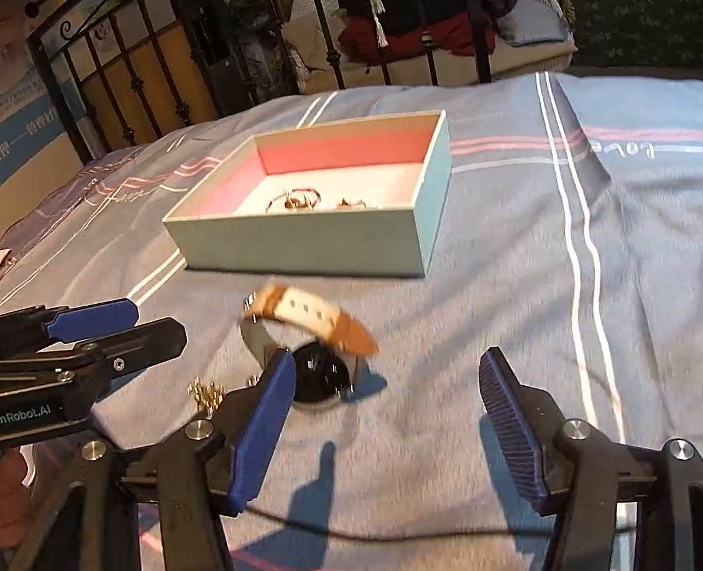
Seen from the camera, of pixel (273,233) and pixel (518,50) the further one is pixel (518,50).
Measured from the camera, the closer of pixel (470,392) and pixel (329,102) is pixel (470,392).
From the lens, pixel (559,169) is about 26.3 cm away.
The segment joining pixel (329,102) and pixel (518,50) has a length of 101.9 cm.
The photo places pixel (262,178) at a depth of 38.8 cm.
